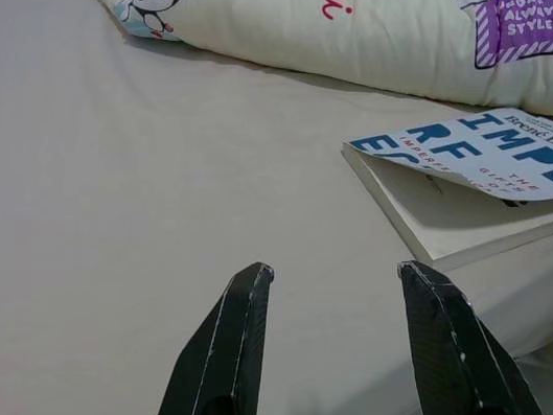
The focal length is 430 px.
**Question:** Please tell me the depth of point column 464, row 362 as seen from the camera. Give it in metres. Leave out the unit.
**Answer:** 0.072

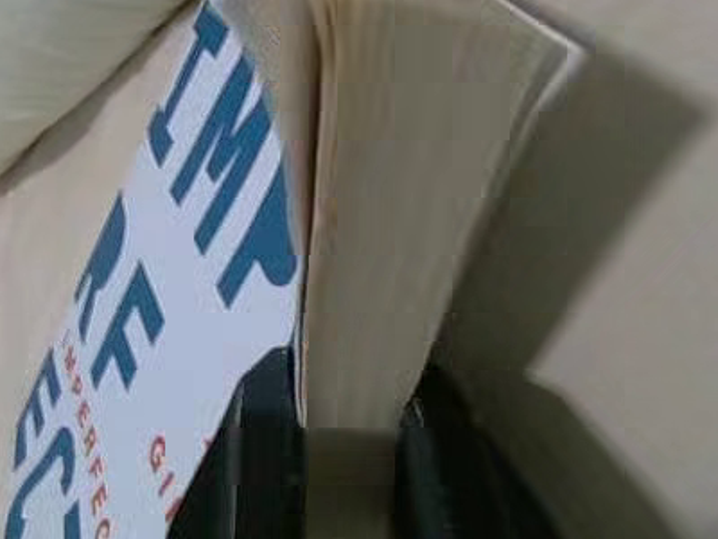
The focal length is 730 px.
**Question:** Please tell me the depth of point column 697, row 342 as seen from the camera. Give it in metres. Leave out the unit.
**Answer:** 0.087

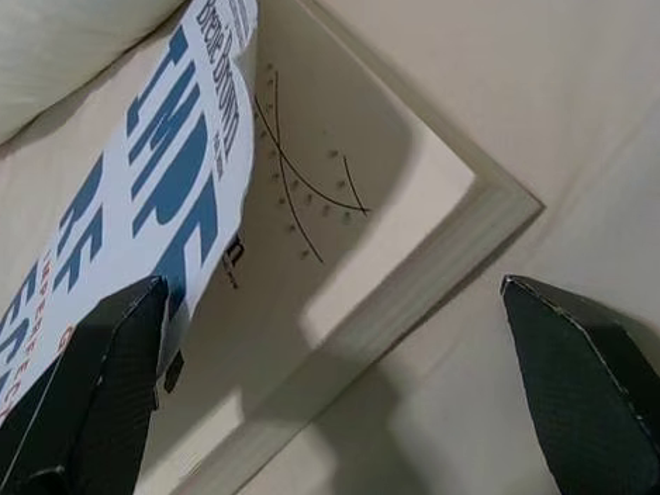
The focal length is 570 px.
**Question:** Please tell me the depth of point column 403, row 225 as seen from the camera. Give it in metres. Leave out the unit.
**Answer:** 0.109

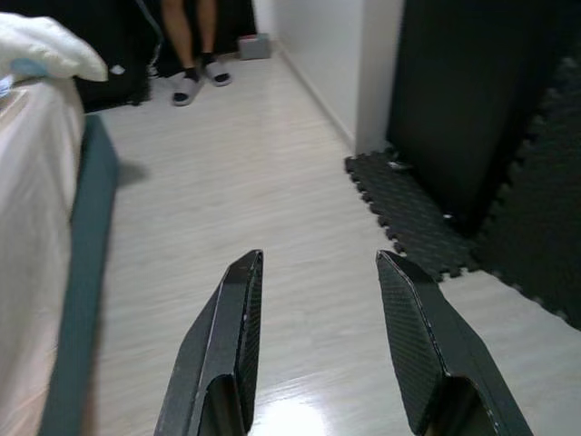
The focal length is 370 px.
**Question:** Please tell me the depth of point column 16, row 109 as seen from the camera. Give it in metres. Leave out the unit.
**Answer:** 0.863

